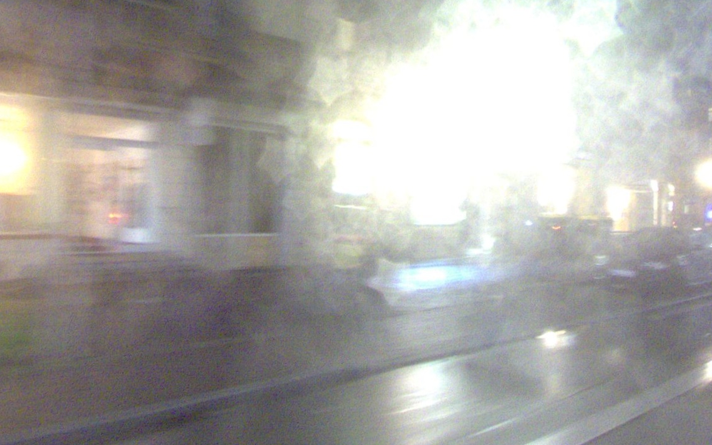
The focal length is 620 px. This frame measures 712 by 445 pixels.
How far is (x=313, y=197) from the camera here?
14.6 m

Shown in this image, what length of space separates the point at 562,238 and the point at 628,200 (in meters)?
8.41

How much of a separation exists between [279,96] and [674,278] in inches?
355

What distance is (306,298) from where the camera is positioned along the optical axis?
9858 millimetres

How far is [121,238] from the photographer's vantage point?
1220 cm

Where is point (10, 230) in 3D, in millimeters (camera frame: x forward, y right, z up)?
(12720, -7347, -163)

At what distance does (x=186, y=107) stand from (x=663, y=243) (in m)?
10.3

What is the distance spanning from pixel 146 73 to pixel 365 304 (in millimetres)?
5614

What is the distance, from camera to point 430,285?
1193cm

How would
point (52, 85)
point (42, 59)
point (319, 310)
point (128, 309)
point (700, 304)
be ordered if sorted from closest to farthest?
1. point (128, 309)
2. point (319, 310)
3. point (42, 59)
4. point (52, 85)
5. point (700, 304)

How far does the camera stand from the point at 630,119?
25737 mm

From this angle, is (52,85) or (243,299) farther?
(52,85)

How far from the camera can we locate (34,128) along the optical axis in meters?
10.5

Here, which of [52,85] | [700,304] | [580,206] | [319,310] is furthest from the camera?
[580,206]

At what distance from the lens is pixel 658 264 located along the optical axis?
44.3 feet

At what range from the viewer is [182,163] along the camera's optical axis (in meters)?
12.4

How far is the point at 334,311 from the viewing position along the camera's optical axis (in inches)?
353

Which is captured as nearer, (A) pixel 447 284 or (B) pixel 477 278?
(A) pixel 447 284

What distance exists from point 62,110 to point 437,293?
769 cm

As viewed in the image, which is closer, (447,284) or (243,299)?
(243,299)

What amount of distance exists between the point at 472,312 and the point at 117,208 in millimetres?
7171

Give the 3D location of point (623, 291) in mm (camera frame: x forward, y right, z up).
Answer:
(13597, 5653, -1413)

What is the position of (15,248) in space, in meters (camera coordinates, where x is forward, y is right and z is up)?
(10.29, -5.87, -0.42)
